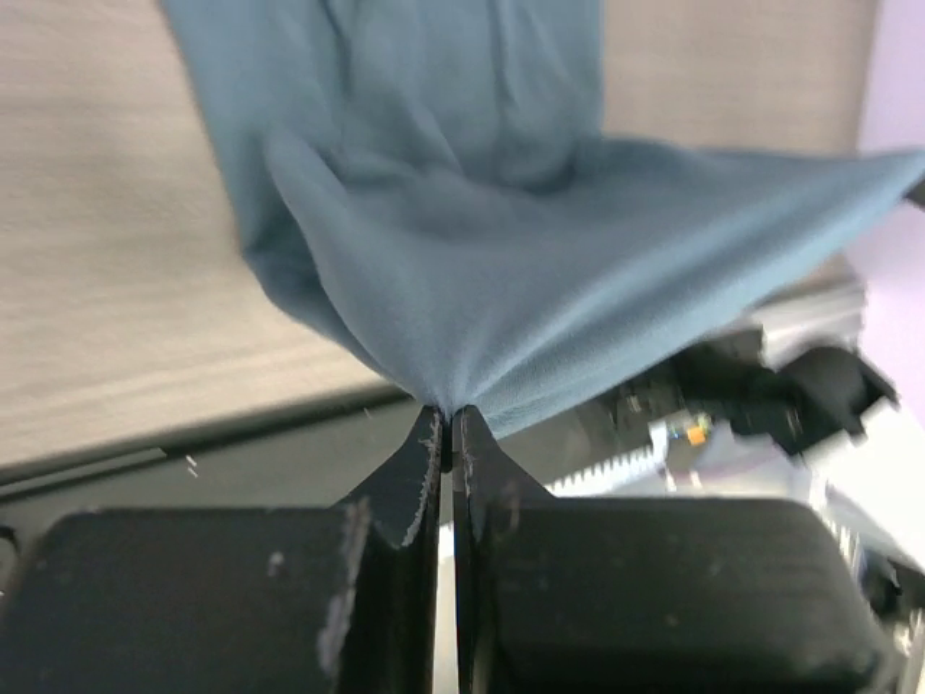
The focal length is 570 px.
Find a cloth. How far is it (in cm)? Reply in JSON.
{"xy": [441, 213], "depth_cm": 32.7}
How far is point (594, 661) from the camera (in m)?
0.029
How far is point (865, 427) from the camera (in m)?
0.398
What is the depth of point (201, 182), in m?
0.291
